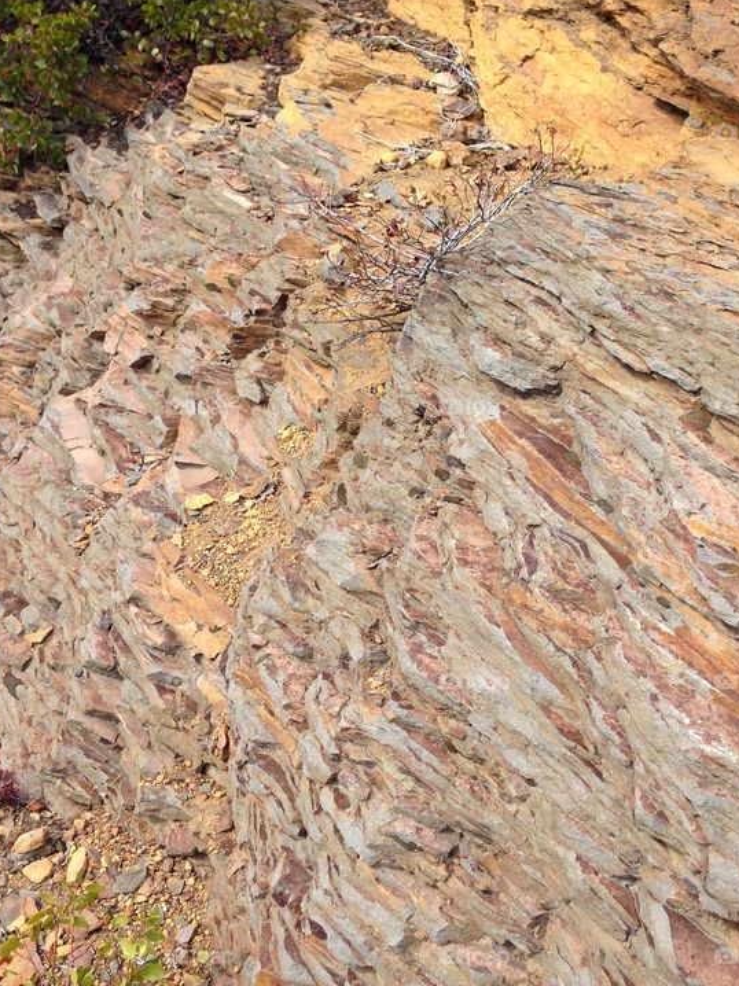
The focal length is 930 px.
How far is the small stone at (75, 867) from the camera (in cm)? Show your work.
Opposite edges: (80, 846), (73, 884)
True size ≈ 32.7 cm
Apparent size = √((80 − 73)² + (884 − 846)²) = 39 px
Depth = focal length × true size ÷ apparent size = 930 × 32.7 ÷ 39 = 779.8 cm
